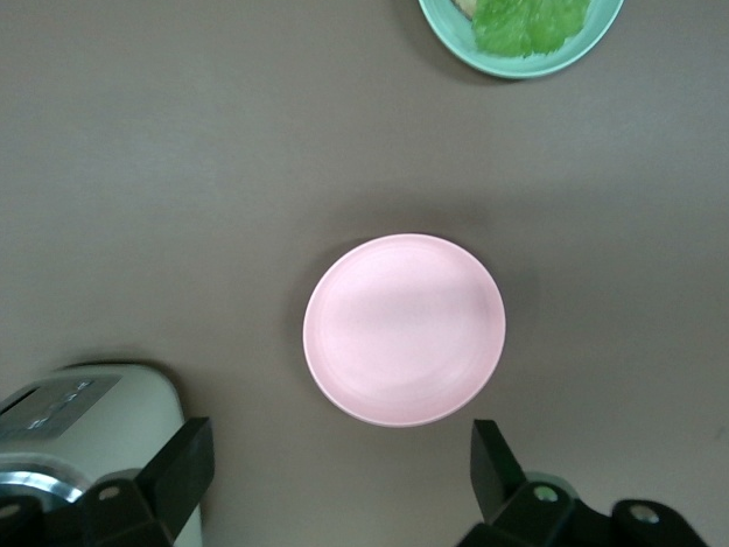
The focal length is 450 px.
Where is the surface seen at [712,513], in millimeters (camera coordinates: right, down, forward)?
(422, 292, 538)

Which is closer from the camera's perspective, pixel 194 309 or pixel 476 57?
pixel 476 57

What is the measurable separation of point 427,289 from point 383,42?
0.23m

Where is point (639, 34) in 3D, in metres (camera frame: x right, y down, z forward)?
(0.264, -0.229, 0.428)

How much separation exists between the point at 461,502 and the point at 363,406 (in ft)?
0.58

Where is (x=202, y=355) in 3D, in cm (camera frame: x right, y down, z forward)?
(-16.1, 8.2, 45.1)

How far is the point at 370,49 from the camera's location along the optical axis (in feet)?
1.35

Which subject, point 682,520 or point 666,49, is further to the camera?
point 666,49

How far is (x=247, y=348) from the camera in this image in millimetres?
454

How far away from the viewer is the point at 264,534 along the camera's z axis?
494 mm

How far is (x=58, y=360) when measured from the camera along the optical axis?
1.443 ft

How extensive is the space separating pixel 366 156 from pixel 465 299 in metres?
0.17

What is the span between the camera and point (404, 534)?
1.670ft

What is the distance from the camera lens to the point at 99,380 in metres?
0.40

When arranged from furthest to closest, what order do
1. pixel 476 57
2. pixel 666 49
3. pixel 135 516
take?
1. pixel 666 49
2. pixel 476 57
3. pixel 135 516

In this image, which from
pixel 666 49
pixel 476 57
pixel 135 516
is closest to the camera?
pixel 135 516

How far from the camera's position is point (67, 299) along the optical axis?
0.43 m

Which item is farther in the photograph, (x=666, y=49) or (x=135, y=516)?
(x=666, y=49)

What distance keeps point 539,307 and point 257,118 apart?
338 millimetres

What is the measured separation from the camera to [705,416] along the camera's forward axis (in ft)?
1.68

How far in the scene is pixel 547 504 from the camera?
100 millimetres

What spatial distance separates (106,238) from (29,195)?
0.07m

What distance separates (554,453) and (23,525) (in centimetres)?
52.3
